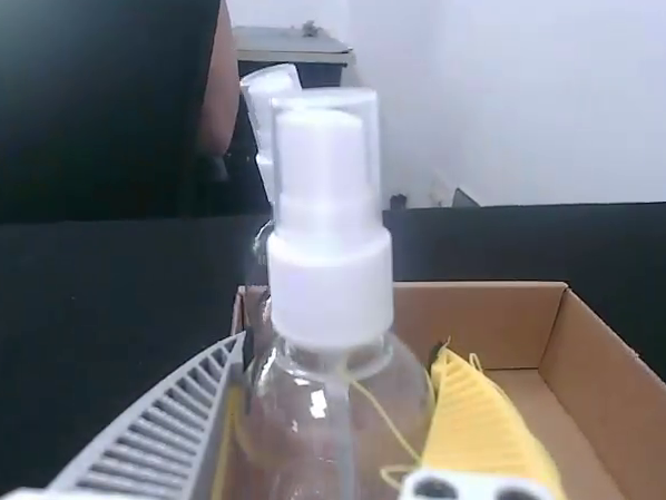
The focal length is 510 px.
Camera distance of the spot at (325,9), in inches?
71.4 inches
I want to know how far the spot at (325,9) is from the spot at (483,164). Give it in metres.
0.928 metres
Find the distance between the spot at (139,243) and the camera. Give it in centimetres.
36.1 centimetres
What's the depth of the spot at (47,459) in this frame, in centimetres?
20.1 centimetres
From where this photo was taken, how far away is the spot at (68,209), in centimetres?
57.2 centimetres
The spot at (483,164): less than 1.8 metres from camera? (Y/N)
Y
